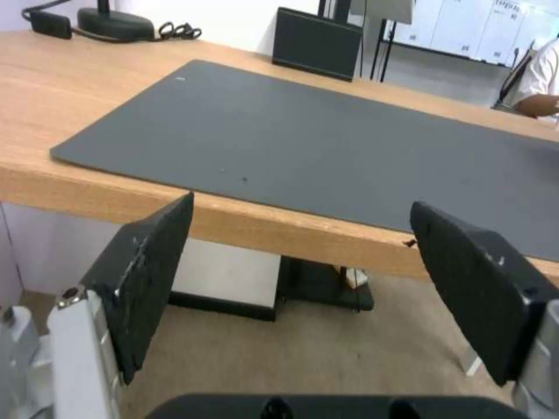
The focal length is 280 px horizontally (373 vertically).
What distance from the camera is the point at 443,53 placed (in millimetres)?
2784

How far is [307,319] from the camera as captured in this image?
119.5 centimetres

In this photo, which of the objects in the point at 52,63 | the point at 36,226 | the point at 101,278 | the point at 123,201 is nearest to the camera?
the point at 101,278

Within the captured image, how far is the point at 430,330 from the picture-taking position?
4.219ft

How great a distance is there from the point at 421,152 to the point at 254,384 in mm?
812

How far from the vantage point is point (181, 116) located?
0.330 m

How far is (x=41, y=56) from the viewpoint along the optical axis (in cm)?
40.7

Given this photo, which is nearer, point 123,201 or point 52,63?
point 123,201

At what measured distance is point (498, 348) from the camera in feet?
0.275

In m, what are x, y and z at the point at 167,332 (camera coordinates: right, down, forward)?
(-0.407, 0.336, 1.046)

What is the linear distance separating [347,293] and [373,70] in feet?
7.177

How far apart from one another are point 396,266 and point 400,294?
131.4 cm

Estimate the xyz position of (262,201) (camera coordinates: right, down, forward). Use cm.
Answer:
(-1.3, -0.6, 23.7)

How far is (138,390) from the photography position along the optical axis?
886 millimetres

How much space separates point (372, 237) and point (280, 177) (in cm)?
9.2

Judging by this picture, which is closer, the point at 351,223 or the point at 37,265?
the point at 351,223

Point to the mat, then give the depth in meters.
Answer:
[326,133], 0.371 meters

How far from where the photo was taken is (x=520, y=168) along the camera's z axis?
0.405m
